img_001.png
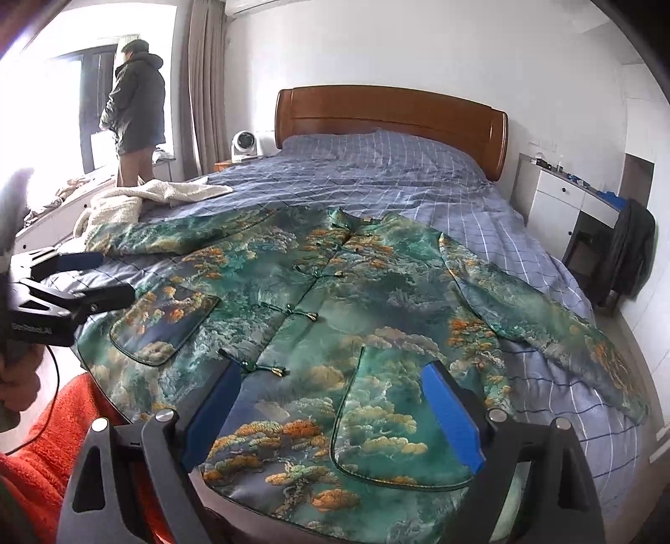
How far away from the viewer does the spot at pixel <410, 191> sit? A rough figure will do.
92 centimeters

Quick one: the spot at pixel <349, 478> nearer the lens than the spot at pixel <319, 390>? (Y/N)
Y

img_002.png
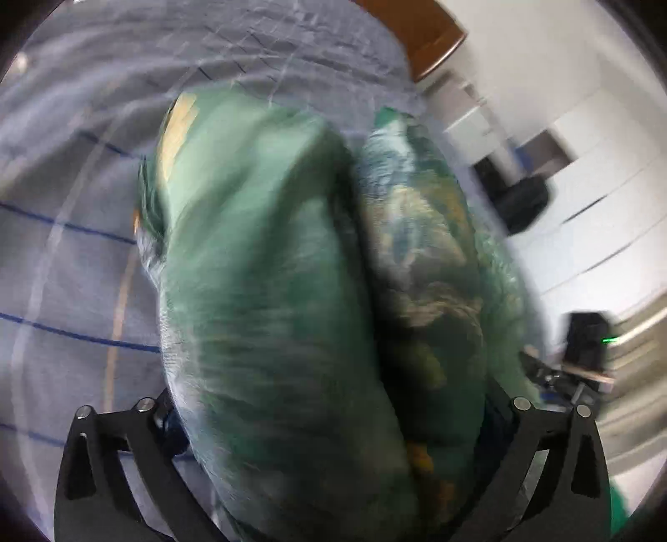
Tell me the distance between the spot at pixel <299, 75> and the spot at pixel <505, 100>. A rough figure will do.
205 centimeters

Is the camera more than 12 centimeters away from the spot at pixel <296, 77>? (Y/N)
Y

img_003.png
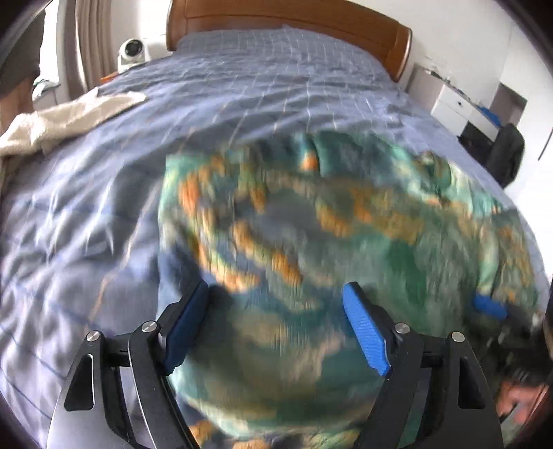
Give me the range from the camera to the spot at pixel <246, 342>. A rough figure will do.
9 centimeters

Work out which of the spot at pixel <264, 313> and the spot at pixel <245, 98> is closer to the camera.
the spot at pixel <264, 313>

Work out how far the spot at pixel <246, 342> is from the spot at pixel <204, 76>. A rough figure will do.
56 centimeters

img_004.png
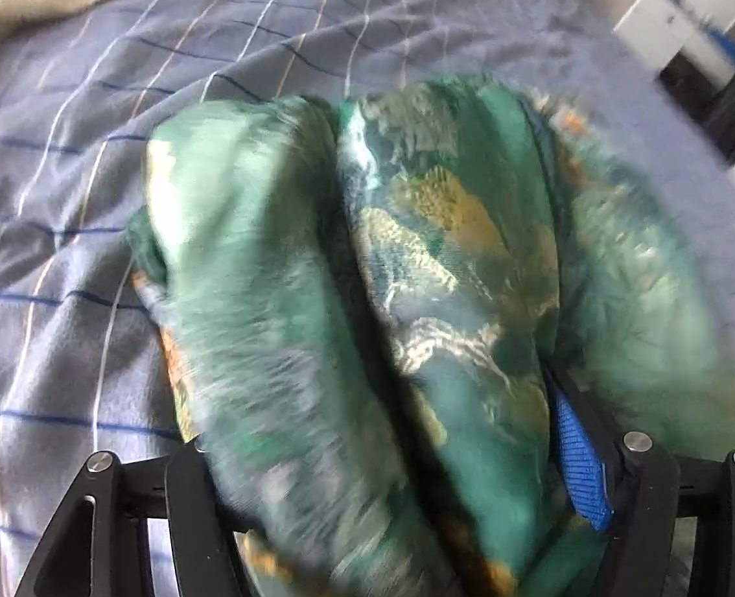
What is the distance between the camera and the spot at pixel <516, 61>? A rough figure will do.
38 centimeters

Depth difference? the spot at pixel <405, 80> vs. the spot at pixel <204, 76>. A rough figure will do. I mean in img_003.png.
79 centimeters

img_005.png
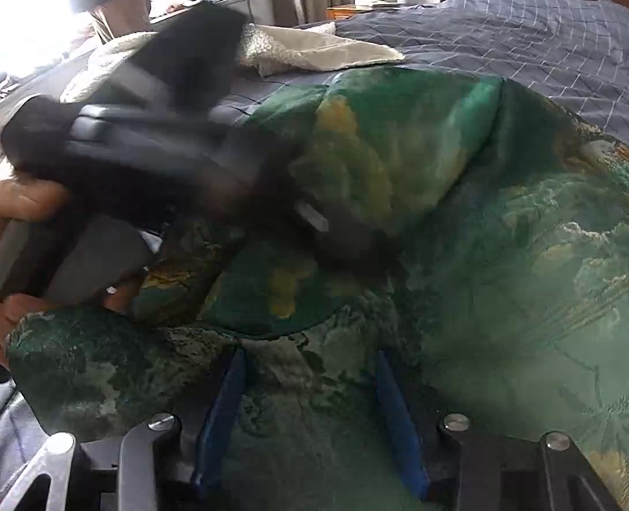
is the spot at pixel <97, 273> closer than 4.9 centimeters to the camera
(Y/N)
N

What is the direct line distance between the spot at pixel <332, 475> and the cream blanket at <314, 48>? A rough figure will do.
52 centimeters

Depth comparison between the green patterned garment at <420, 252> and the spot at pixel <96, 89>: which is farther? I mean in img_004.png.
the spot at pixel <96, 89>

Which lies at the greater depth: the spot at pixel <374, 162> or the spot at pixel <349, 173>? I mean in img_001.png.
the spot at pixel <374, 162>

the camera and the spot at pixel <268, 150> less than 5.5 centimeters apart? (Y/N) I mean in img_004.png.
N

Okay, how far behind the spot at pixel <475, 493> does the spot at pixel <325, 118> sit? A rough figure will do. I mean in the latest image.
8 centimeters

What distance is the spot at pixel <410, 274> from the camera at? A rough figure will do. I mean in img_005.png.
13 centimeters

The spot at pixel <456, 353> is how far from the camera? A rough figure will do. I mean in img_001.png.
25 centimeters

